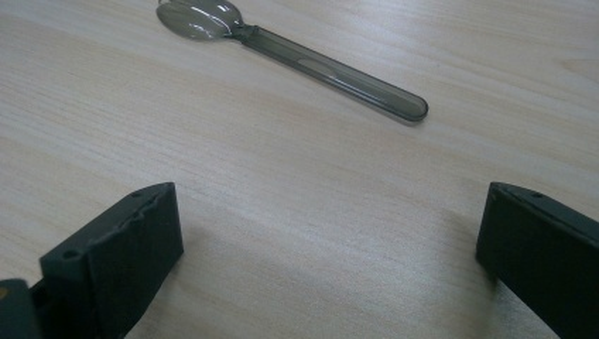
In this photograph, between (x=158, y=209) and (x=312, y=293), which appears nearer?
(x=158, y=209)

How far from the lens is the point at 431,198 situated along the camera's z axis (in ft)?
0.36

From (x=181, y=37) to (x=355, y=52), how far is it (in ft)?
0.27

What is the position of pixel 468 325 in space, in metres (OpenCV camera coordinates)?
(0.051, 0.047, 0.092)

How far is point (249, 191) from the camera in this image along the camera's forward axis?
111mm

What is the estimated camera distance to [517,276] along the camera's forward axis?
7.2 centimetres

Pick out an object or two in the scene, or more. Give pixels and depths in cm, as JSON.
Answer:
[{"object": "spoon", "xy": [297, 60], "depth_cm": 13.5}]

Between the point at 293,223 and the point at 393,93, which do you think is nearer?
the point at 293,223

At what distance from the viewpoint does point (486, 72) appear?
136mm

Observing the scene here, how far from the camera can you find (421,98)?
12.8cm

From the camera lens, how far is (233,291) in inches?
3.76

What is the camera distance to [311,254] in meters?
0.10

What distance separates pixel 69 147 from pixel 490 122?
168 mm

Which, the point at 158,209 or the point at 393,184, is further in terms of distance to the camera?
the point at 393,184

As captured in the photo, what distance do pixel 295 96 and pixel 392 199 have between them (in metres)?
0.06

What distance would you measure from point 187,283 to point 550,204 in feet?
0.33

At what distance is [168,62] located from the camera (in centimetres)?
13.8

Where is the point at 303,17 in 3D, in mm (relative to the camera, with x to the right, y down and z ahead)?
(2, -75, 151)
